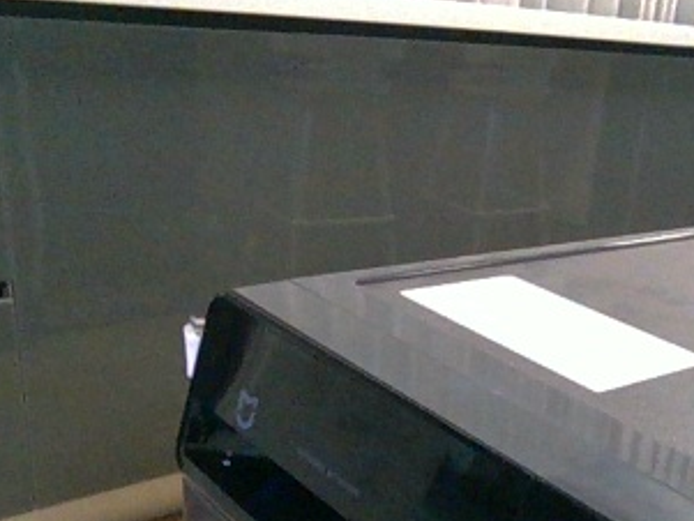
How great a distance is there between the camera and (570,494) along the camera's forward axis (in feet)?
0.84

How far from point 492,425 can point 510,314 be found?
0.396ft

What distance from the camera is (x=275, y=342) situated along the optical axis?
384 millimetres

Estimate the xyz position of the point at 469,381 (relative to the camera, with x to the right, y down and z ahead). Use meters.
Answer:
(0.046, 0.045, 0.340)

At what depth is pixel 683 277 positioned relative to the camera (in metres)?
0.50

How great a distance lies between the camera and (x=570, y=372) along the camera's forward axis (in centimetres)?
35.6

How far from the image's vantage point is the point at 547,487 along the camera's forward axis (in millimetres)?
263

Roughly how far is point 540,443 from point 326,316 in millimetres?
128

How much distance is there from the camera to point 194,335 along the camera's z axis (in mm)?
431

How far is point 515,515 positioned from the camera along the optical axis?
0.895 feet

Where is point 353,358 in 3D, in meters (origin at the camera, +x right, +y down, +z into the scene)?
(0.003, 0.038, 0.351)

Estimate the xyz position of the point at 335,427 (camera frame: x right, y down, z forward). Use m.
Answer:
(-0.004, 0.064, 0.349)

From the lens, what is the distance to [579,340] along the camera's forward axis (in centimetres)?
39.0

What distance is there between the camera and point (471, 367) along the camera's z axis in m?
0.35
